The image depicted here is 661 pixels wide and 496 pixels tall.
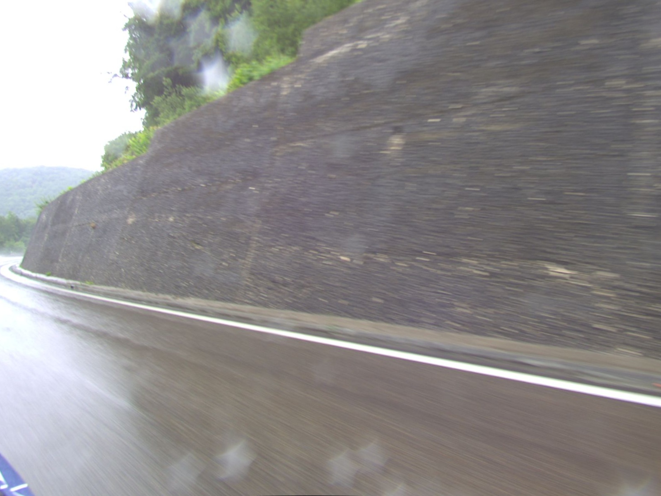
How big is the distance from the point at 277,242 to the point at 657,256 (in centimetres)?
763

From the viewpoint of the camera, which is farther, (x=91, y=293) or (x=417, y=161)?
(x=91, y=293)

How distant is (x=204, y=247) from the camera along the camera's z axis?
1297cm

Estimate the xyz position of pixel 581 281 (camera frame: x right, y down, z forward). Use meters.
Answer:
(3.63, 0.47, 6.16)

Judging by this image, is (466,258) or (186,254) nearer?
(466,258)

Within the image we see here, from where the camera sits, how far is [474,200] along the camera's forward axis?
7.53 m

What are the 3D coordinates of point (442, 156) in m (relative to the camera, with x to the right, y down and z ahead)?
(2.18, -1.74, 8.18)

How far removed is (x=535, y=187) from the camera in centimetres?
689

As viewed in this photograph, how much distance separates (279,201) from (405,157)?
370 centimetres

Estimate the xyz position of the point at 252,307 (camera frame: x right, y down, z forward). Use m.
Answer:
(-2.02, 1.48, 10.51)

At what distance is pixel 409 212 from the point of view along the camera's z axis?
8.31 metres

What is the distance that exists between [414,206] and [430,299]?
1.87 m

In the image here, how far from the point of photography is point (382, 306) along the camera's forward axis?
819 centimetres

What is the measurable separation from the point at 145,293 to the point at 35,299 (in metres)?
3.67

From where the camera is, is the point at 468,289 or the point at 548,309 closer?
the point at 548,309

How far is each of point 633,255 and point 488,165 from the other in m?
2.60

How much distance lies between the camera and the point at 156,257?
1508 centimetres

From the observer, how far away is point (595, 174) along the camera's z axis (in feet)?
21.0

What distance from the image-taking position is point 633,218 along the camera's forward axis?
19.6 feet

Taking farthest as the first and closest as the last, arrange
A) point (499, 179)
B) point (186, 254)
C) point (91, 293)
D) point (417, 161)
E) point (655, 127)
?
point (91, 293) → point (186, 254) → point (417, 161) → point (499, 179) → point (655, 127)

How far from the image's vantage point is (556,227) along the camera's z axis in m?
6.55

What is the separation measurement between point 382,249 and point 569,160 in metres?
3.54

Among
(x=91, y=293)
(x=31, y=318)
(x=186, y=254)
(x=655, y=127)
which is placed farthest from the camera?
(x=91, y=293)
